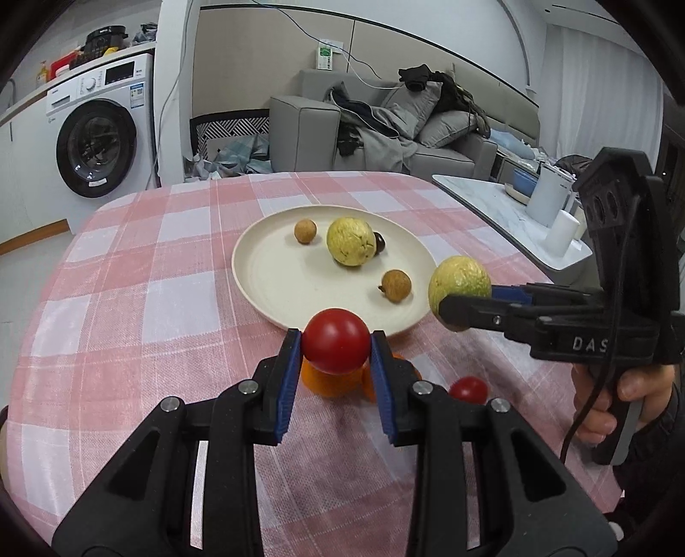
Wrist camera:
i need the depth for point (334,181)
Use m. About 0.461m.
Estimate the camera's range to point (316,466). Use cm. About 12.3cm.
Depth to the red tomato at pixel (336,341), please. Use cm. About 10.7cm.
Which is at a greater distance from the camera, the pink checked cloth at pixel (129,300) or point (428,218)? Point (428,218).
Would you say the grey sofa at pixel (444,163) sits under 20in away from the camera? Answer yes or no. No.
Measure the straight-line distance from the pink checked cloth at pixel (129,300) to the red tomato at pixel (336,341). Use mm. About 214mm.
